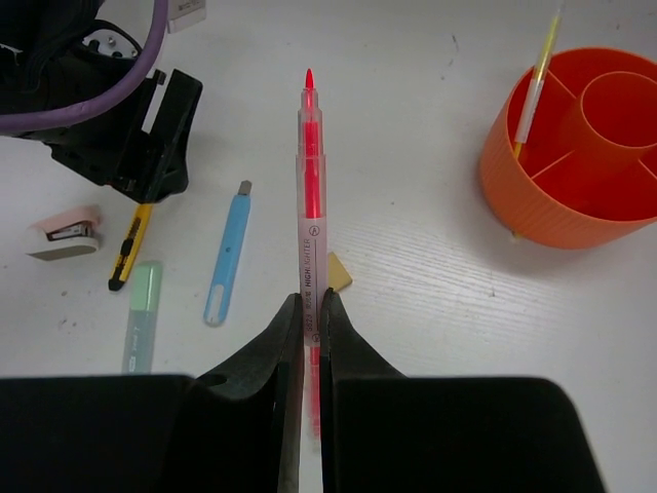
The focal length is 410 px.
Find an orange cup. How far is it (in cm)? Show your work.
Pixel: (544, 205)
Edge pixels: (567, 50), (567, 248)
Size in the image = 248 - 50 = 198 px
Real size ≈ 15.5 cm
Distance from the camera = focal length · real size / size in the image = 410 · 15.5 / 198 = 32.1 cm
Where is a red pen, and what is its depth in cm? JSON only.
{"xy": [309, 196], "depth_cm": 13.4}
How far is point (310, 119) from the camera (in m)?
0.135
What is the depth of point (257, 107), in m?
0.428
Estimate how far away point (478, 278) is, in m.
0.364
